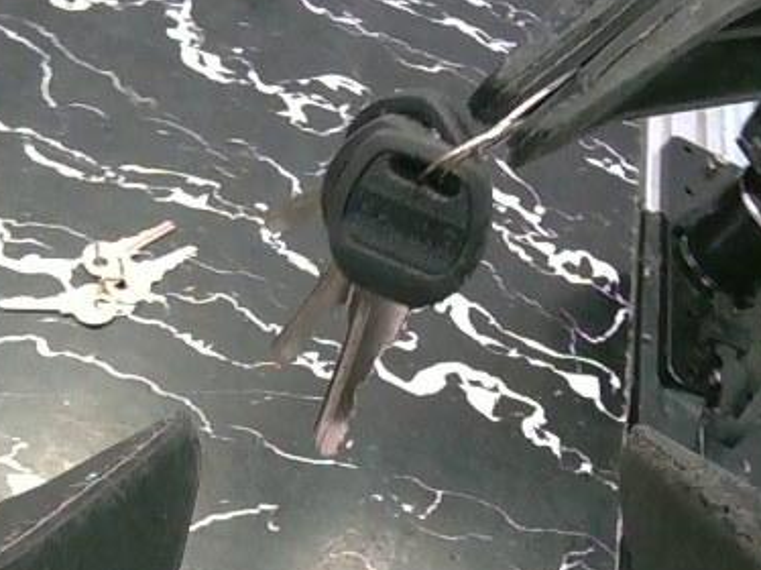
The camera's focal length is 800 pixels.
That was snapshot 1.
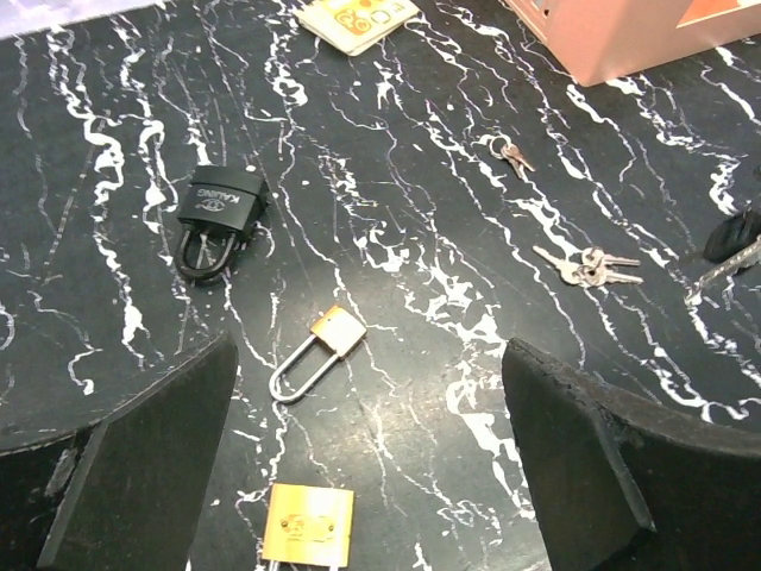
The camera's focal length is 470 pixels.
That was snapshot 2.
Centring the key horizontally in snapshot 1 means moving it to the right.
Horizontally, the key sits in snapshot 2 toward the right.
